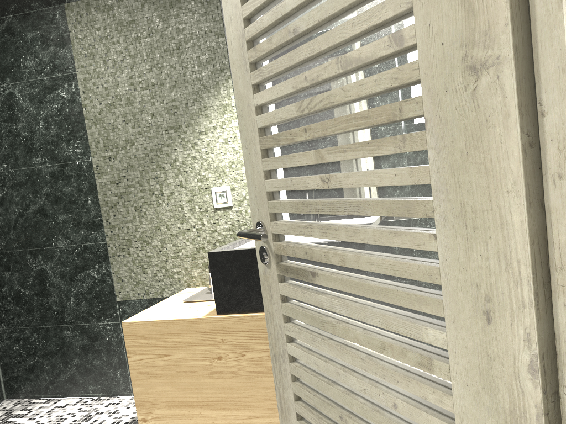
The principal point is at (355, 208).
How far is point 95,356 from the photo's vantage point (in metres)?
3.32

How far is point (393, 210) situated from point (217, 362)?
1781mm

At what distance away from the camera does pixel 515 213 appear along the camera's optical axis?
0.77 meters

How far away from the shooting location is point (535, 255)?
769 millimetres

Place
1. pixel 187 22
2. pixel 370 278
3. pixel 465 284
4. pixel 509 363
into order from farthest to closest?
pixel 187 22
pixel 370 278
pixel 465 284
pixel 509 363

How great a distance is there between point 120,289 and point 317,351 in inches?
90.7

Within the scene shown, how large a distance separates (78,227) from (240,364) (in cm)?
165

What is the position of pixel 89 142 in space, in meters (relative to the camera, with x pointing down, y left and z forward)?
(-0.43, 1.73, 3.14)

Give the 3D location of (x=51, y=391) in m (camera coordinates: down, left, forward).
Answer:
(1.30, 2.16, 3.42)

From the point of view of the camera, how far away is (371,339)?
3.79 ft

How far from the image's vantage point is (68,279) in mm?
3288

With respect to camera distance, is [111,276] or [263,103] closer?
[263,103]

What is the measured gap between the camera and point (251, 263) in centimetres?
236

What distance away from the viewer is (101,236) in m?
3.20

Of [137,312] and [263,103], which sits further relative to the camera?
[137,312]

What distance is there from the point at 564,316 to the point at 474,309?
0.17 meters

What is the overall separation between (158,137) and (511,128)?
275cm

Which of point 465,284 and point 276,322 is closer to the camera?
point 465,284

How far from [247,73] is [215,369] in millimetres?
1592

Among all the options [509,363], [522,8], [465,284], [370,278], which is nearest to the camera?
[522,8]

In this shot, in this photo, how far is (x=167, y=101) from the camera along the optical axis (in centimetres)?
300

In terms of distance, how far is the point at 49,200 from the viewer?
325 centimetres

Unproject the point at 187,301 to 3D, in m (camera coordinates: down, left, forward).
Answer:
(0.53, 0.96, 2.74)
